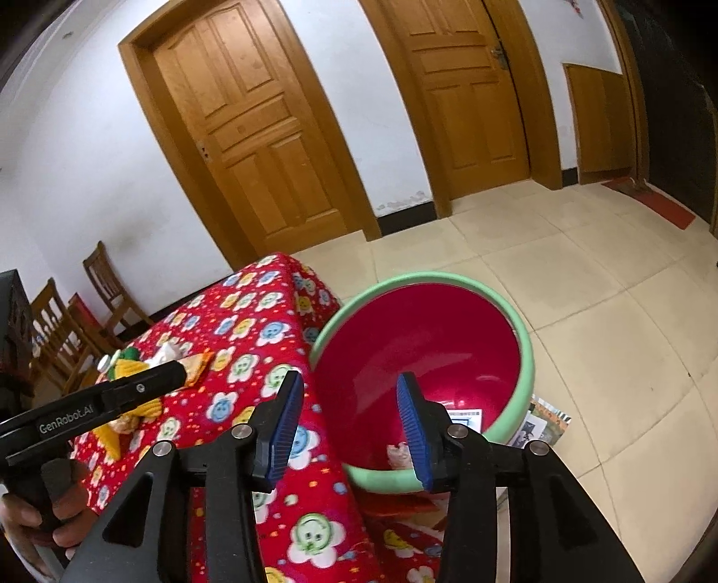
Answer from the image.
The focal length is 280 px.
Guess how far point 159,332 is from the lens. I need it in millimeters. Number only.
448
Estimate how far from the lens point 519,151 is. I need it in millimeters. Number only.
1454
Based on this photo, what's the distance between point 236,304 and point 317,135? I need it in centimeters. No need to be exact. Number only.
140
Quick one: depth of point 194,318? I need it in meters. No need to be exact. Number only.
0.42
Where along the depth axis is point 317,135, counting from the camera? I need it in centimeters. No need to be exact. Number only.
138
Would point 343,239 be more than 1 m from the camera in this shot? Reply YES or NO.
YES
